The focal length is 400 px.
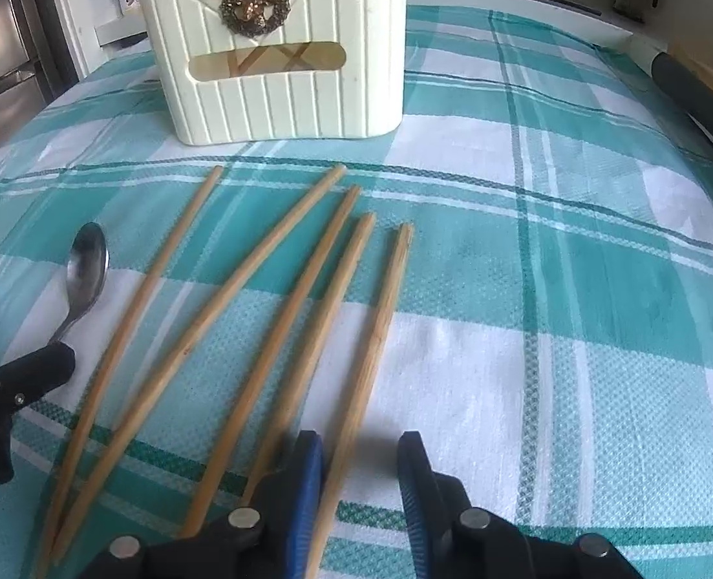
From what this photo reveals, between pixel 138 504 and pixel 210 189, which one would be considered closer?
pixel 138 504

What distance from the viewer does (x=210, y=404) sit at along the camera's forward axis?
0.430 ft

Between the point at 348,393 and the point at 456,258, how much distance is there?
0.258ft

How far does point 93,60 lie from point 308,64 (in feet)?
2.553

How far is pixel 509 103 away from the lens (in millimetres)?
279

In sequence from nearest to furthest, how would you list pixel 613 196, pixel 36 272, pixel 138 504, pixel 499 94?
pixel 138 504 < pixel 36 272 < pixel 613 196 < pixel 499 94

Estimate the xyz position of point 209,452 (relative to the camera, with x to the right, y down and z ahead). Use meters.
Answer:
(-0.050, 0.054, 0.120)

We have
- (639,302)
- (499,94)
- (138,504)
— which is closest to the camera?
(138,504)

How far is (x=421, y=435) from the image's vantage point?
0.404 feet

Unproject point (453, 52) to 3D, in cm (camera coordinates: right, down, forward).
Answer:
(10.2, -26.0, 36.6)

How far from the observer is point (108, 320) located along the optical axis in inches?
6.14

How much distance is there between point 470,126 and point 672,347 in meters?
0.187

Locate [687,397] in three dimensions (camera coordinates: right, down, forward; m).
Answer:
(0.144, 0.041, 0.123)

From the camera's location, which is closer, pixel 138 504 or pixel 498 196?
pixel 138 504

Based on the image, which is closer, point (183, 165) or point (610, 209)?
point (610, 209)

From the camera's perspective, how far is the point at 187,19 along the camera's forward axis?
6.87 inches

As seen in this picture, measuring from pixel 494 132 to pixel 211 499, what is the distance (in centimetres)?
26.3

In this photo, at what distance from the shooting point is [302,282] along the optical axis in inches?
6.35

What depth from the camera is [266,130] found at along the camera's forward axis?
238 millimetres

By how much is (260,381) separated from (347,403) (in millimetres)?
32

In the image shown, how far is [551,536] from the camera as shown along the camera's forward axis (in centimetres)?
9.7

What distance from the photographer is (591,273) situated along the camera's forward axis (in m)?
0.167

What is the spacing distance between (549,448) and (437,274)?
84mm
